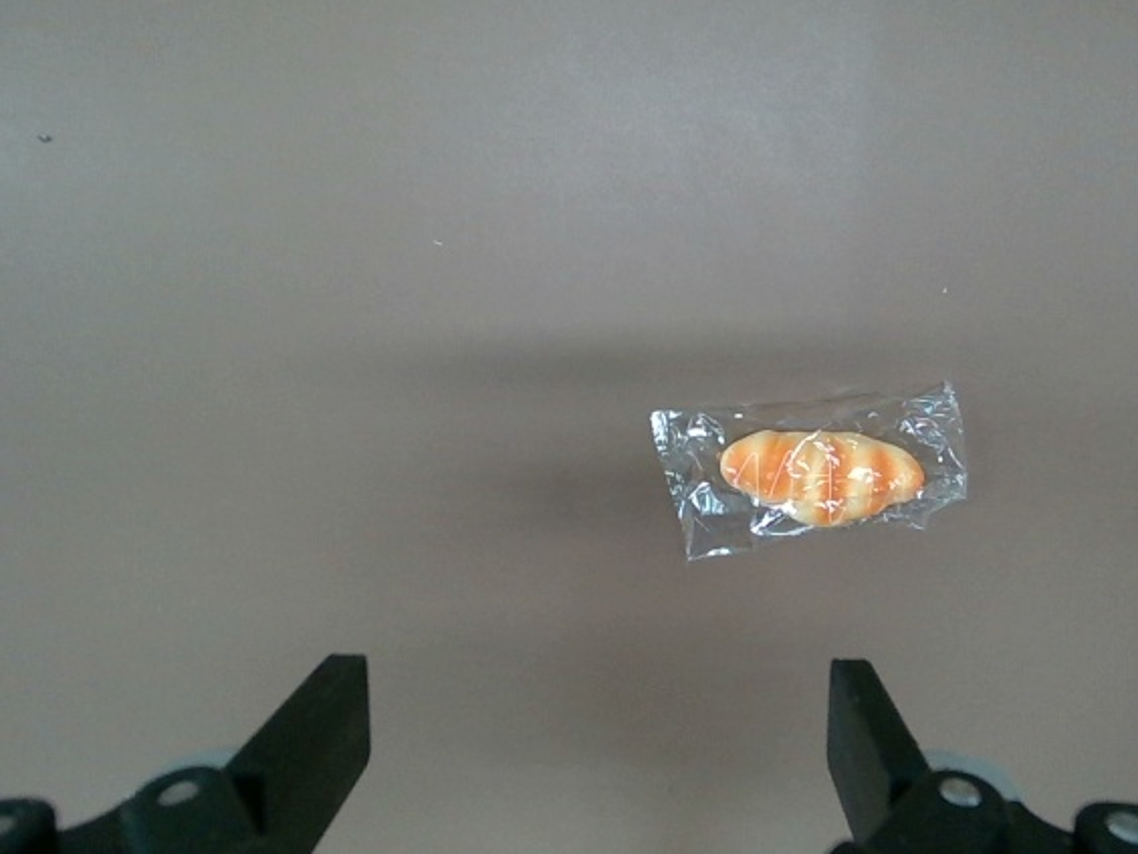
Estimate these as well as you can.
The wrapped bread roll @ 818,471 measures 6 cm across.
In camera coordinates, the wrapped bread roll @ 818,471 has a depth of 50 cm.
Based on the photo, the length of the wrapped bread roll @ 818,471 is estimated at 13 cm.
